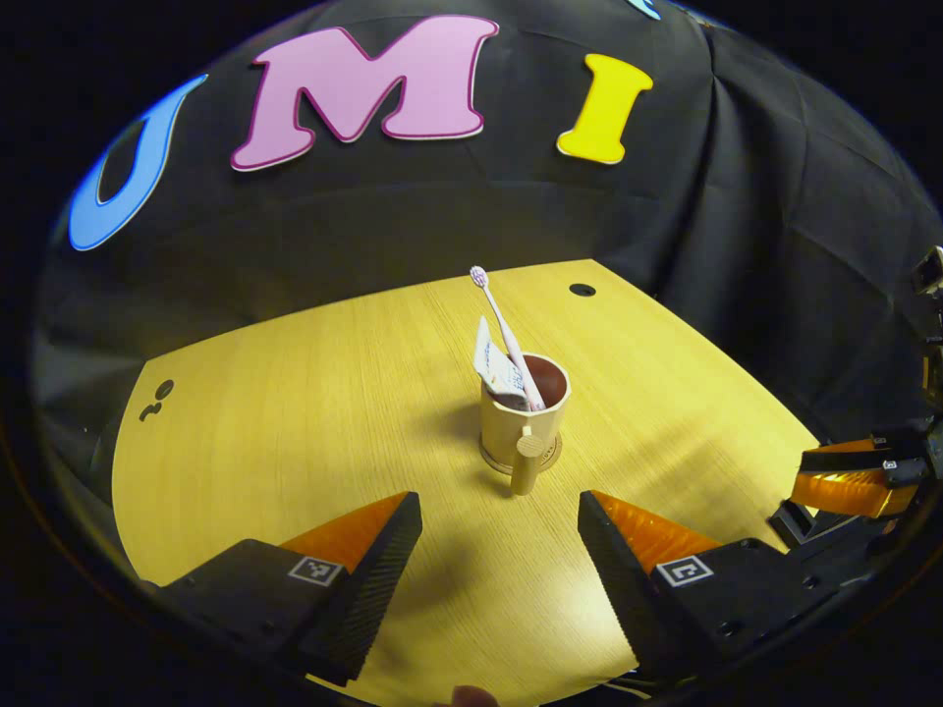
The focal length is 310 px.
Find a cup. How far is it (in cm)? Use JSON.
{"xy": [529, 453], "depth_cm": 21.4}
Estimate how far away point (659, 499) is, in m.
0.28
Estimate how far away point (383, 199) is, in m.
0.38
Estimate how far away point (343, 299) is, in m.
0.51
